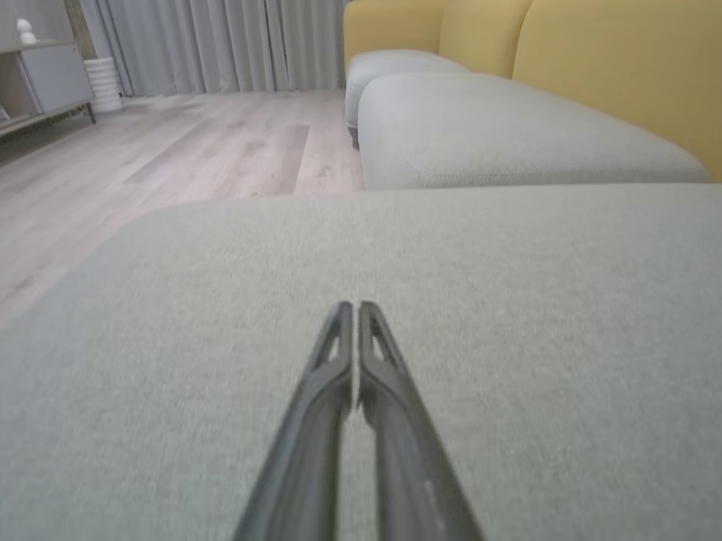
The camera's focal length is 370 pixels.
Measured from the camera, the spot at pixel column 19, row 449 is 17.2 centimetres away.
Taking the spot at pixel column 99, row 403 as the reference, the spot at pixel column 698, row 50 is farther away by 49.9 centimetres.
The spot at pixel column 474, row 265 and the spot at pixel column 698, row 50 are 81.5 centimetres apart.
Comparing the spot at pixel column 262, row 93 and the spot at pixel column 17, row 136, the more distant object is the spot at pixel column 262, row 93.
From the viewpoint of this photo, the spot at pixel column 474, row 265 is 27.6 centimetres away.
From where the picture was taken, the spot at pixel column 286, row 376 is about 19.9 centimetres away.
